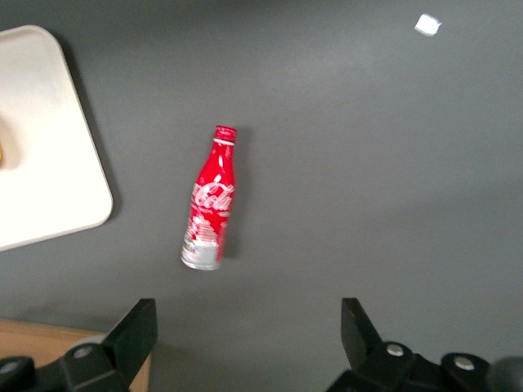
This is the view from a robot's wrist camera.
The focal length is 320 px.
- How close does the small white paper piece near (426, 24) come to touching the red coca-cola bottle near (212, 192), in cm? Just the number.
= 27.2
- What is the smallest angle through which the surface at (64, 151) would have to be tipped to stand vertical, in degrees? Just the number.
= 90
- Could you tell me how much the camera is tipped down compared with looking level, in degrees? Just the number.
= 82
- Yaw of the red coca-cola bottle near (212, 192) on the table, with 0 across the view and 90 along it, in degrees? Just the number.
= 77
